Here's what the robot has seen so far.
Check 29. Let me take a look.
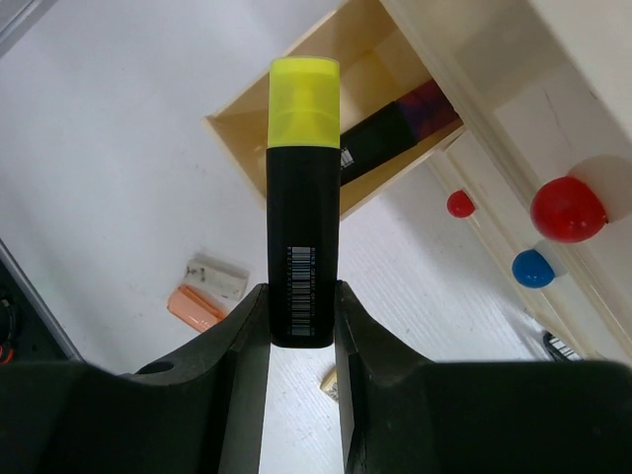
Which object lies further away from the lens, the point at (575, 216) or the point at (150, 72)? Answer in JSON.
{"estimate": "point at (150, 72)"}
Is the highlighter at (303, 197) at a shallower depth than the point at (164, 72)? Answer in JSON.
{"estimate": true}
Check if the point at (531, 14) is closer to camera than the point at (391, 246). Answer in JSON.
{"estimate": true}
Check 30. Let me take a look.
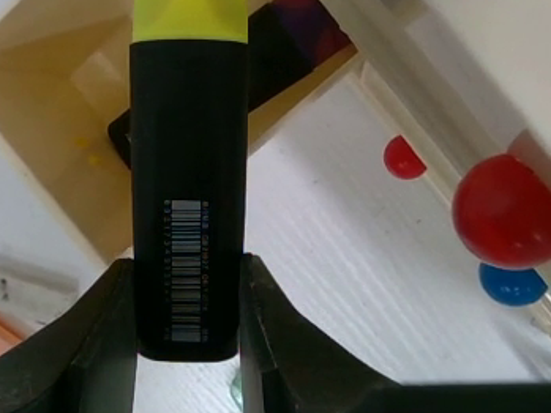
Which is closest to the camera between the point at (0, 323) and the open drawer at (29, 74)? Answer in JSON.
{"estimate": "open drawer at (29, 74)"}
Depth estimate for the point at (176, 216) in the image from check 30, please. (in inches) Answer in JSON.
{"estimate_in": 5.4}
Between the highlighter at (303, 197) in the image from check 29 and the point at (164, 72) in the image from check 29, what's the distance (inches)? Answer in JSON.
{"estimate_in": 10.6}
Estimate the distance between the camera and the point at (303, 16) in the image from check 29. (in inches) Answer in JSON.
{"estimate_in": 12.2}
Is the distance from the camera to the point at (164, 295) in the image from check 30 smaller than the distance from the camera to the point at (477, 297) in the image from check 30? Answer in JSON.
{"estimate": true}
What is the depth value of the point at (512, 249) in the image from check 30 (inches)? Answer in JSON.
{"estimate_in": 4.1}
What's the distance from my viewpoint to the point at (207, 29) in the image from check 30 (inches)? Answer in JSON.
{"estimate_in": 5.2}
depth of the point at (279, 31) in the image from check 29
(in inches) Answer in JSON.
{"estimate_in": 12.4}
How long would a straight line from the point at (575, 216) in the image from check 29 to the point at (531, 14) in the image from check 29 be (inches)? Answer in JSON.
{"estimate_in": 2.2}
